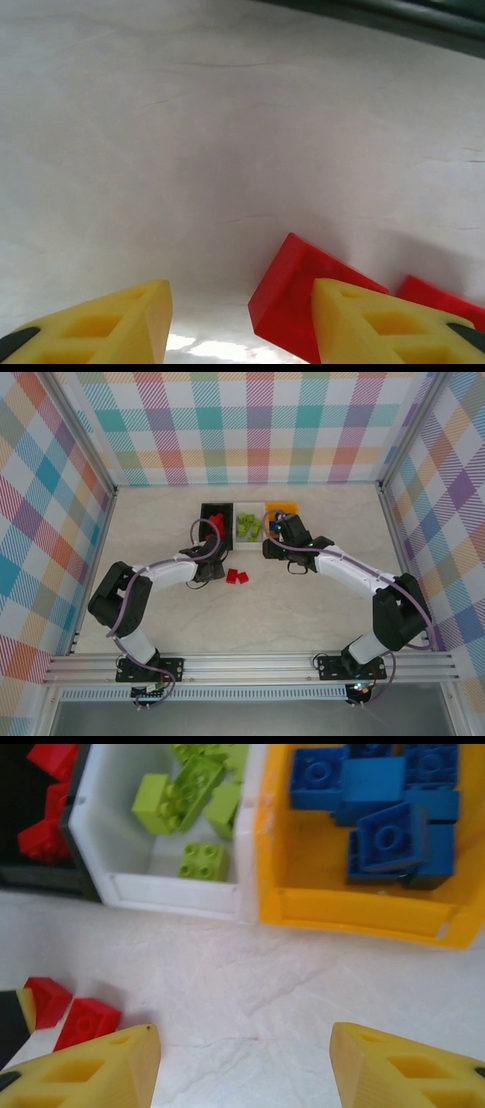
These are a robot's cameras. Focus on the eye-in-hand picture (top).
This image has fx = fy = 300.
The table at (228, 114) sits eleven centimetres from the camera.
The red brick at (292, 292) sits nine centimetres from the camera.
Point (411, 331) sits seven centimetres from the camera.
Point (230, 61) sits eleven centimetres from the camera.
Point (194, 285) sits eleven centimetres from the camera.
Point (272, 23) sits eleven centimetres from the camera.
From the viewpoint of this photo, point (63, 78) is ten centimetres away.
